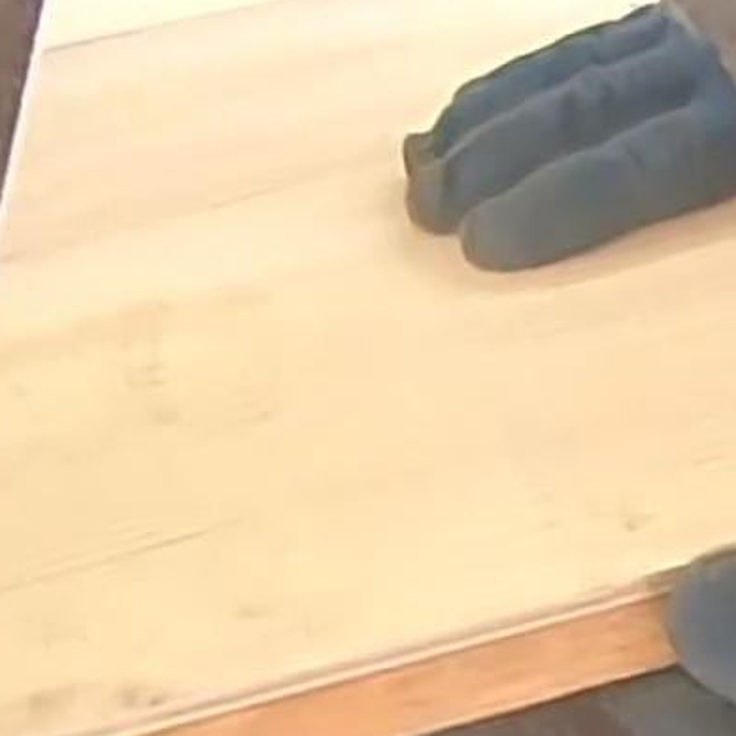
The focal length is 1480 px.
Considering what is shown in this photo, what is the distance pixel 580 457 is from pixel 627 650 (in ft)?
0.138

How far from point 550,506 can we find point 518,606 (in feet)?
0.085

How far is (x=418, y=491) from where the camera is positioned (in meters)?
0.314

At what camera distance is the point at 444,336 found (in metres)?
0.359

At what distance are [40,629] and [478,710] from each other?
8.7 centimetres

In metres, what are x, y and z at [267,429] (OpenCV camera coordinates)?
(-0.023, 0.014, 0.344)

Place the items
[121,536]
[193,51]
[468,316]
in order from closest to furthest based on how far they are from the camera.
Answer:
1. [121,536]
2. [468,316]
3. [193,51]

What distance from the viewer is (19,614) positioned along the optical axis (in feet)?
1.015

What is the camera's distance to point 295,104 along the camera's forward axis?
492 mm

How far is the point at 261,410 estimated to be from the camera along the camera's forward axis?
35.1 cm

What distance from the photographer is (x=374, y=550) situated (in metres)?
0.302

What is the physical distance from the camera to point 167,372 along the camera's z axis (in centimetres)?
37.4

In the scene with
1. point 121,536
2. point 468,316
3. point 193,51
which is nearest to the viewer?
point 121,536

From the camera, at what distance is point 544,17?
52.5cm

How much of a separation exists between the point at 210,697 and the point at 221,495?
0.056 meters

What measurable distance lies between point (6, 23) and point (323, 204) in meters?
0.303

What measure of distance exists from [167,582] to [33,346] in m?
0.111

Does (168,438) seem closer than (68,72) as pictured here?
Yes

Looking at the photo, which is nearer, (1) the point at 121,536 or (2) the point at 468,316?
(1) the point at 121,536

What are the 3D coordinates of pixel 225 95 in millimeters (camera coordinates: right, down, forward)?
(-49, -93, 506)

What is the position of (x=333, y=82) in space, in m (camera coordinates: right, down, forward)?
(-0.012, -0.098, 0.503)

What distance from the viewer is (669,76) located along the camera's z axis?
1.276ft
